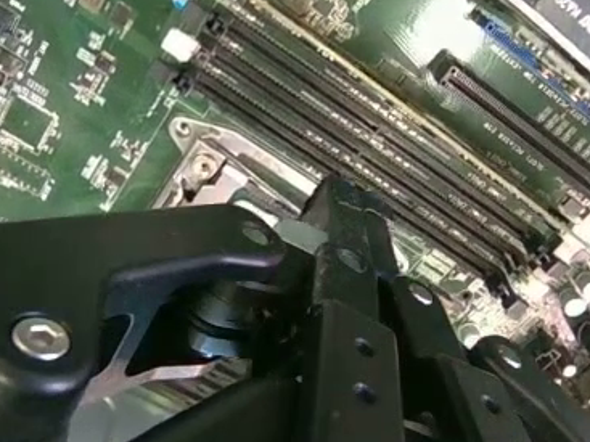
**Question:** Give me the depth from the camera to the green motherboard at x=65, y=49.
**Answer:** 209 millimetres

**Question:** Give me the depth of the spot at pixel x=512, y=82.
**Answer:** 210 millimetres

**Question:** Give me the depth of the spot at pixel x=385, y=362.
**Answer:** 90 millimetres

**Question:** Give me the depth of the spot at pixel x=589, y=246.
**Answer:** 237 millimetres

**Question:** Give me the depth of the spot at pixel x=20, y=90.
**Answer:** 216 millimetres

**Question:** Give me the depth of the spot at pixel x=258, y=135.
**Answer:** 221 millimetres

